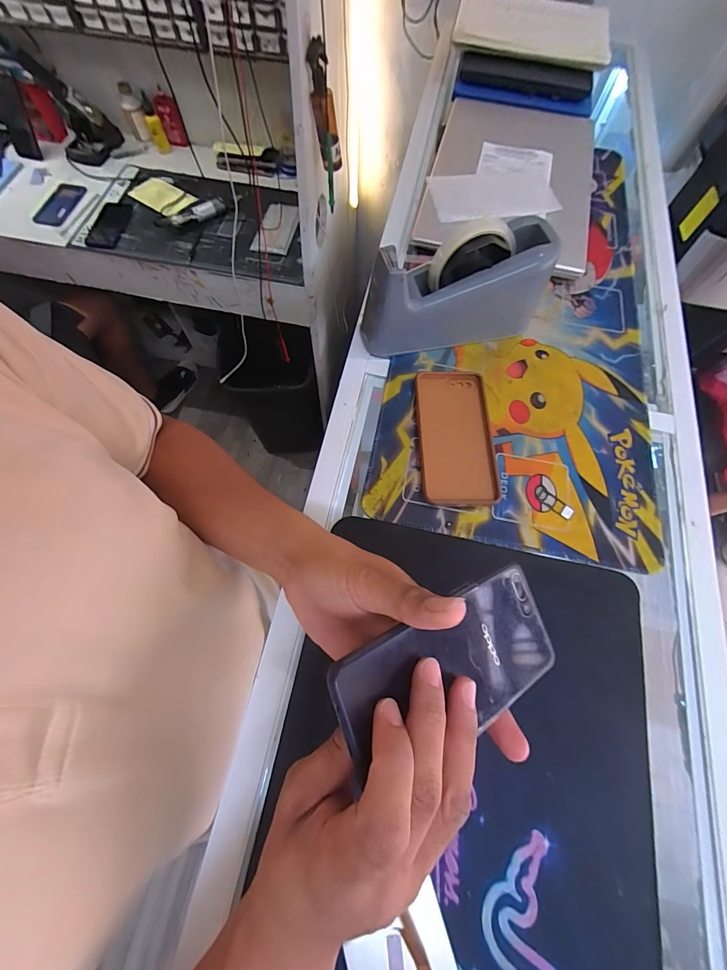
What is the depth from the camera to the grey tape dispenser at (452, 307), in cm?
39.7
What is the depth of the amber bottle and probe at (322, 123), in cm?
66.6
